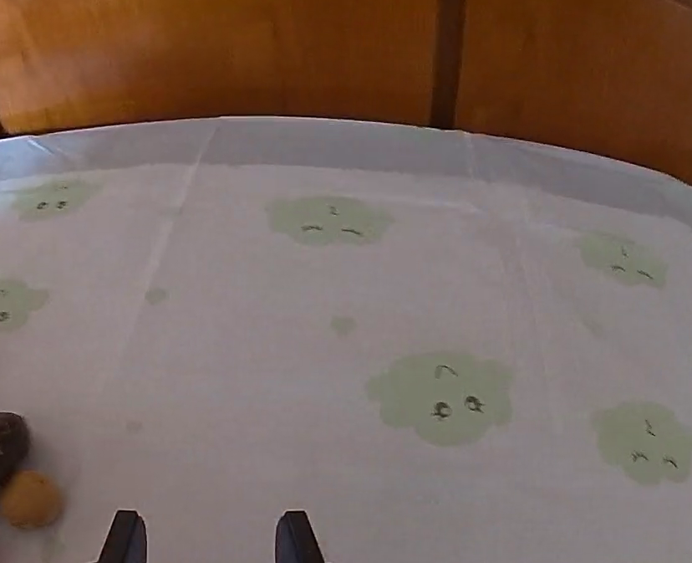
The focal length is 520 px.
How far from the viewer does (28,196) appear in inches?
11.83

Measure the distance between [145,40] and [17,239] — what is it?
179 millimetres

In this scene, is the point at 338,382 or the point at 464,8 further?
the point at 464,8

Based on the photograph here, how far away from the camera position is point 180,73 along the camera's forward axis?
358mm

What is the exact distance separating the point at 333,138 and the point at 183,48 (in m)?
0.13

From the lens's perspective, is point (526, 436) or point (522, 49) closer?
point (526, 436)

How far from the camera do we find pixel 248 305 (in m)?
0.24

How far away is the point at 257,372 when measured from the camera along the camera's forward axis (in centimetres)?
21.6

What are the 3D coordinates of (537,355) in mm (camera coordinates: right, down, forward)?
(93, 31, 234)

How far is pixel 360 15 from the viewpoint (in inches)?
12.87

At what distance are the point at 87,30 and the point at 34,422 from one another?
298 mm

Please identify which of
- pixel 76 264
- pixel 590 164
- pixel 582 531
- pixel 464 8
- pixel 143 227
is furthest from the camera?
pixel 590 164

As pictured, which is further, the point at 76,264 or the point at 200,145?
the point at 200,145

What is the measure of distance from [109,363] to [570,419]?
0.21m

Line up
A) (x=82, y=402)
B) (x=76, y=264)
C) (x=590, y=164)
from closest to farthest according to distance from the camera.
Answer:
(x=82, y=402)
(x=76, y=264)
(x=590, y=164)

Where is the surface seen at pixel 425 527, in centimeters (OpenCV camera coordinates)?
(3.4, 8.8, 17.5)

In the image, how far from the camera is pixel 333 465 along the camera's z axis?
0.19m

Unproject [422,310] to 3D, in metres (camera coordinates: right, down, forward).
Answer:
(0.037, 0.013, 0.246)

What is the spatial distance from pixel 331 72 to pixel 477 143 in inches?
4.50

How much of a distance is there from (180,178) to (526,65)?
0.26 m

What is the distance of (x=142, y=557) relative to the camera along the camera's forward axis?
0.300ft

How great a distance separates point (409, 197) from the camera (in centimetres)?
30.5

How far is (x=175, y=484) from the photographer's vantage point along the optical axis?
17.7cm
